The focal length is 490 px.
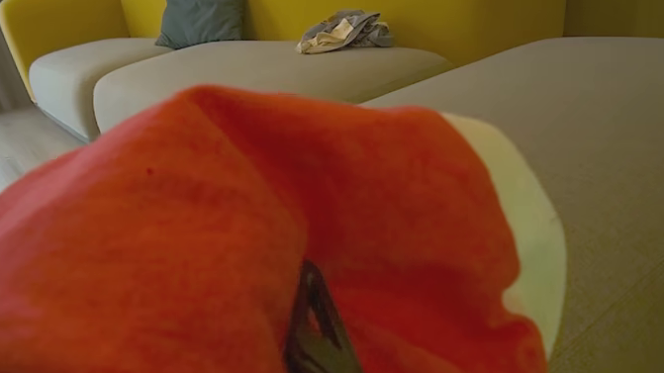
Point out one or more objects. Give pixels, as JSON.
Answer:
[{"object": "cloth", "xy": [160, 316]}]

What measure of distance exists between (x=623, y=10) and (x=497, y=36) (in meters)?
0.272

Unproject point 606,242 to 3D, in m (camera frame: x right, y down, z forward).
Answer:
(0.199, 0.042, 0.380)

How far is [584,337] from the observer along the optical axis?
32.0 cm

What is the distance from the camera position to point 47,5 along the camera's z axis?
92.14 inches

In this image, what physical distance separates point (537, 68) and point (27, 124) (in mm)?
2571

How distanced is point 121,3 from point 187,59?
4.825 feet

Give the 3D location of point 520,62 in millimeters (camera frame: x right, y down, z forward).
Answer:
(303, -200, 838)

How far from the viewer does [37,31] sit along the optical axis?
2.353 metres

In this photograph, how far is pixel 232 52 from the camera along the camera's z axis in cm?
132.3

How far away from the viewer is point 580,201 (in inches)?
16.78

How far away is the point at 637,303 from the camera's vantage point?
356mm

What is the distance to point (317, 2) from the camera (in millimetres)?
1397

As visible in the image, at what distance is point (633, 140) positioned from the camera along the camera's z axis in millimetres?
518
